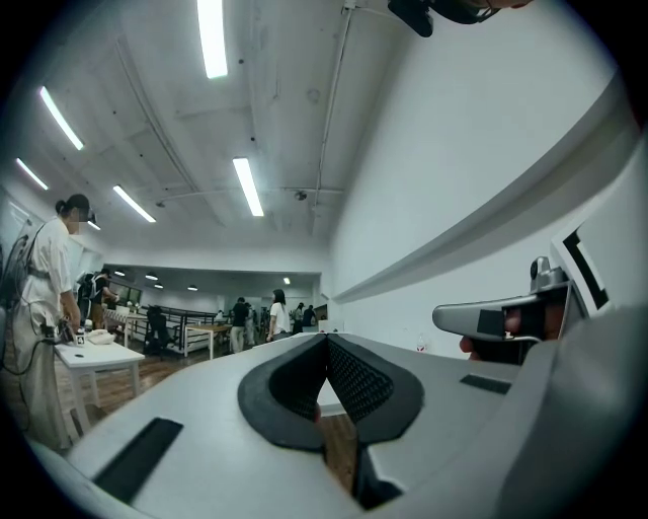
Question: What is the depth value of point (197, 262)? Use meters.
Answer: Somewhere near 3.158 meters.

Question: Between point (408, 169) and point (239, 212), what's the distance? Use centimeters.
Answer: Roughly 345.6 centimeters in a straight line.

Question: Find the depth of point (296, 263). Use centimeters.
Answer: It's 356.1 centimeters away.

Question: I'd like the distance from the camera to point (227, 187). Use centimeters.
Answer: It's 249.6 centimeters away.

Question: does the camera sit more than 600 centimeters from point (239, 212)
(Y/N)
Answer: N

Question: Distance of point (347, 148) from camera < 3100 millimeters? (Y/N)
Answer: Y

